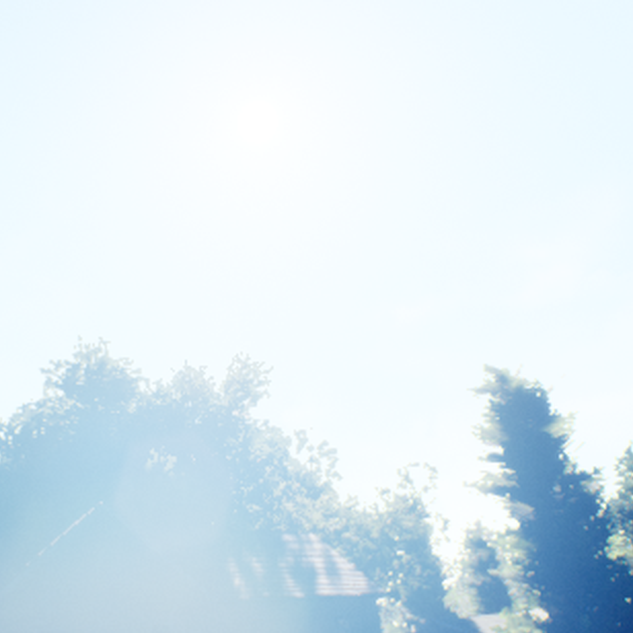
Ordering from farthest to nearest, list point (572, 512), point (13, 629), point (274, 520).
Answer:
point (274, 520) > point (572, 512) > point (13, 629)

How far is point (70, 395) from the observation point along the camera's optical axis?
4687 cm

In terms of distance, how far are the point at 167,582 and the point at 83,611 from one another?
4124mm

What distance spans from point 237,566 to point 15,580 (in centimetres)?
1216

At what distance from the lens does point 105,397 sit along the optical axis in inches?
1801

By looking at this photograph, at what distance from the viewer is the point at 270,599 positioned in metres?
29.6

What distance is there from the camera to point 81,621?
24112 mm

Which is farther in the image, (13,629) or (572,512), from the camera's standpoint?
(572,512)

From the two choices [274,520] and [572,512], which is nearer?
[572,512]

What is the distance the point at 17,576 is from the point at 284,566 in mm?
14968

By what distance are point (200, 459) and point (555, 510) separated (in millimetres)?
24226

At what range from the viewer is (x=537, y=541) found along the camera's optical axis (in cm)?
2910

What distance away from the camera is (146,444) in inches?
1760

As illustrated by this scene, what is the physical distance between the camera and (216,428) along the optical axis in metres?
49.3

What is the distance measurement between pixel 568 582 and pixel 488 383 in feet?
30.8

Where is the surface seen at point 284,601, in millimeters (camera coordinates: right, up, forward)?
(-1602, -14065, 30515)

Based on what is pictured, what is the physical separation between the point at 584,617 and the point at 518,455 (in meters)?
7.01

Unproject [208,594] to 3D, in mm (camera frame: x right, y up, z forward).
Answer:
(-4879, -12764, 27786)

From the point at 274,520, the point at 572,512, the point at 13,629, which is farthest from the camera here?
the point at 274,520

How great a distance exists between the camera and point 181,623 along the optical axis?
26741mm

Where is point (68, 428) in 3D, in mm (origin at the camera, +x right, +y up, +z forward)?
(-19560, -9098, 48379)

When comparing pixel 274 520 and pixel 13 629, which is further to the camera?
pixel 274 520

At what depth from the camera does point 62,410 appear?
49469mm
